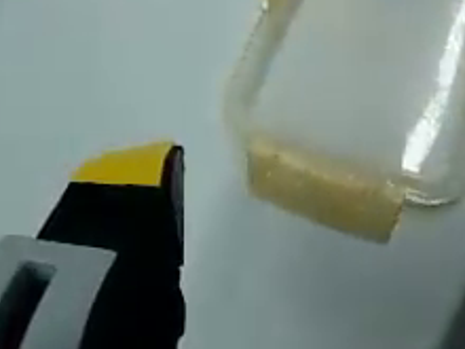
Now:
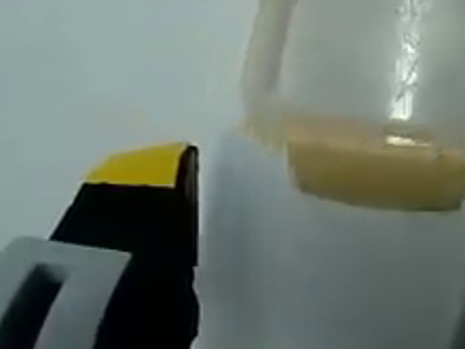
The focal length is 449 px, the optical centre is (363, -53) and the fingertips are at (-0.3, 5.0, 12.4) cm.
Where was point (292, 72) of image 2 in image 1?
[269, 95]
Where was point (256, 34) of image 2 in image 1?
[245, 57]
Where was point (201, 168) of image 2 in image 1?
[186, 168]
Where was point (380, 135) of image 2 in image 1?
[332, 163]
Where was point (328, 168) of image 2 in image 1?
[280, 182]
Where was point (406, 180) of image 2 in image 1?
[348, 206]
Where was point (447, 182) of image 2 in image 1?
[383, 215]
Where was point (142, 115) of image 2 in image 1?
[139, 114]
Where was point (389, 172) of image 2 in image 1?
[333, 196]
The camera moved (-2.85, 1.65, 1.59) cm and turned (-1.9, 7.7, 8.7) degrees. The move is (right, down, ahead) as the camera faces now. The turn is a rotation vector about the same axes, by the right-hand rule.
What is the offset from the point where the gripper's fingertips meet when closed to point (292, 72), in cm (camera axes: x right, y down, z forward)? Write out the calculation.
Same point in image 1: (269, 95)
Lens distortion: significant, but it mostly cancels in the depth
Without the rotation = (269, 95) rotated by (1.9, -7.7, -8.7) degrees = (229, 101)
Parallax in x = 229 - 292 = -63 px
Pixels from centre = 229 - 363 = -134 px
Depth = (focal length * move right - pixels from centre * move ahead) / parallax = (449 * (-2.85) - (-134) * 1.59) / (-63) = (-1279.65 - (-213.06)) / (-63) = -1066.59 / (-63) = 16.9 cm
Right of the camera: about -2.8 cm
Down from the camera: about 4.9 cm
From the fingertips = (right, down, depth) - fingertips = (-2.8, 4.9, 16.9) - (-0.3, 5.0, 12.4) = (-2.5, -0.1, 4.5) cm
Is that point where the fingertips would close? no
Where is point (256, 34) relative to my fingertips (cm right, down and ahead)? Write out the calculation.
Same point in image 1: (245, 57)
Lens distortion: small
Without the rotation = (245, 57) rotated by (1.9, -7.7, -8.7) degrees = (197, 68)
Parallax in x = 197 - 256 = -59 px
Pixels from centre = 197 - 363 = -166 px
Depth = (focal length * move right - pixels from centre * move ahead) / parallax = (449 * (-2.85) - (-166) * 1.59) / (-59) = (-1279.65 - (-263.94)) / (-59) = -1015.71 / (-59) = 17.2 cm
Right of the camera: about -4.2 cm
Down from the camera: about 3.5 cm
From the fingertips = (right, down, depth) - fingertips = (-4.2, 3.5, 17.2) - (-0.3, 5.0, 12.4) = (-3.9, -1.5, 4.8) cm
Is that point where the fingertips would close? no
